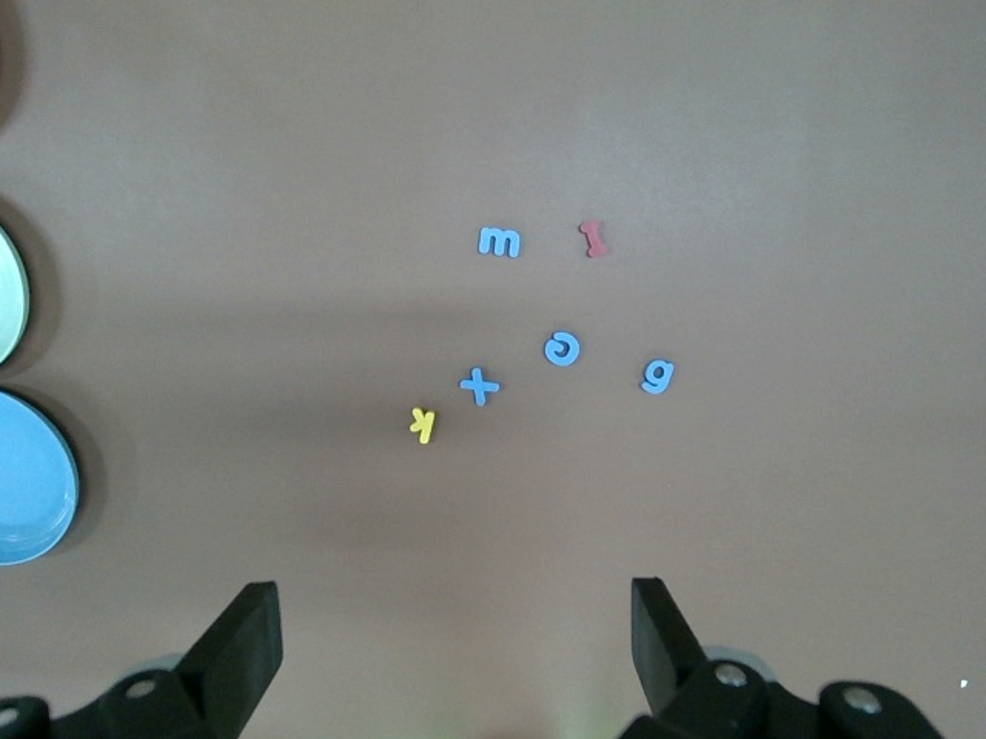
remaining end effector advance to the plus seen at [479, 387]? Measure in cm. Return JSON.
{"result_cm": 41.6}

